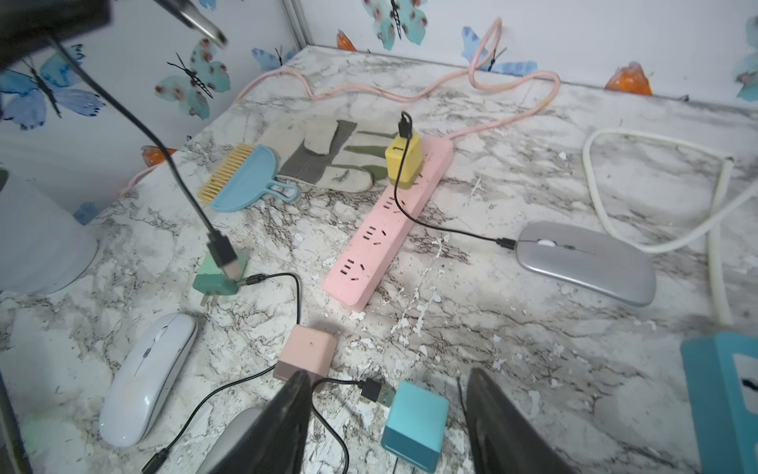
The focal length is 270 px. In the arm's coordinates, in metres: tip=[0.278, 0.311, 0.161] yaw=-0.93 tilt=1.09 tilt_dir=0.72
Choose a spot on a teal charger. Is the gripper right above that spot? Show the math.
Teal charger: at (413, 427)
Going straight down, the gripper lands at: (410, 414)
Error right in the image ≈ 0.002 m
Error up in the image ≈ -0.008 m
Image right, in the arm's axes = (cos(yaw), sin(yaw)) = (cos(-0.93), sin(-0.93)) = (0.598, -0.802)
Image up, in the arm's axes = (-sin(yaw), cos(yaw)) = (0.802, 0.598)
Move = error right × image right + error up × image up = 0.002 × (0.598, -0.802) + (-0.008) × (0.802, 0.598) = (-0.005, -0.006) m
Target = tip + move = (0.278, 0.311) + (-0.005, -0.006) = (0.273, 0.305) m
Distance to move = √((-0.005)² + (-0.006)²) = 0.008 m
Lined up (within 0.02 m)? 0.008 < 0.02, so yes
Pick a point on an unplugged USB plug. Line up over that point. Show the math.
Unplugged USB plug: at (378, 392)
Going straight down, the gripper lands at: (410, 414)
Error right in the image ≈ -0.028 m
Error up in the image ≈ 0.016 m
Image right, in the arm's axes = (cos(yaw), sin(yaw)) = (cos(-0.93), sin(-0.93)) = (0.598, -0.802)
Image up, in the arm's axes = (-sin(yaw), cos(yaw)) = (0.802, 0.598)
Move = error right × image right + error up × image up = -0.028 × (0.598, -0.802) + 0.016 × (0.802, 0.598) = (-0.004, 0.032) m
Target = tip + move = (0.278, 0.311) + (-0.004, 0.032) = (0.274, 0.343) m
Distance to move = √((-0.004)² + 0.032²) = 0.032 m
Already lined up (within 0.02 m)? 0.032 ≥ 0.02, so no
